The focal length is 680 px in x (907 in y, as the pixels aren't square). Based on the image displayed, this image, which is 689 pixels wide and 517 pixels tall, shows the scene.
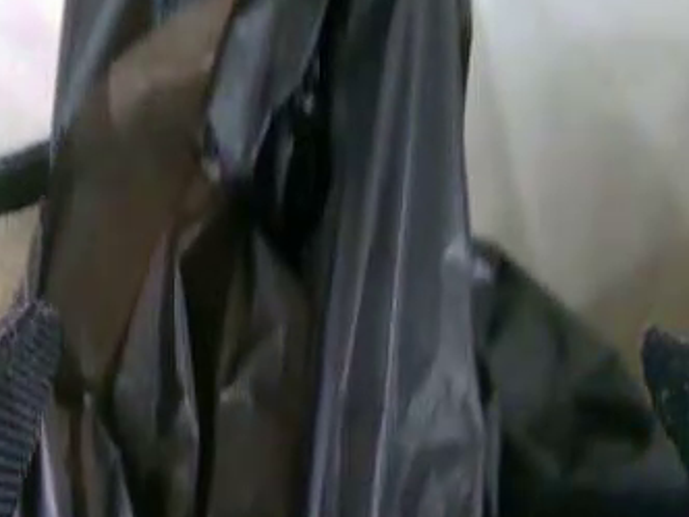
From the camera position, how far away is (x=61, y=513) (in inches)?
5.48

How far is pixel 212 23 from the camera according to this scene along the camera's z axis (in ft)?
0.583

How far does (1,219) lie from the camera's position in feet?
1.974

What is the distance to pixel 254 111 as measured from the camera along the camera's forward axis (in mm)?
167

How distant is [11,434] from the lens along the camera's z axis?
97mm

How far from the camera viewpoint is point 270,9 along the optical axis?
168 millimetres

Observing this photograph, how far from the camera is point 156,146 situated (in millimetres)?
174

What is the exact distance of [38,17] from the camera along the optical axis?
1.504 ft
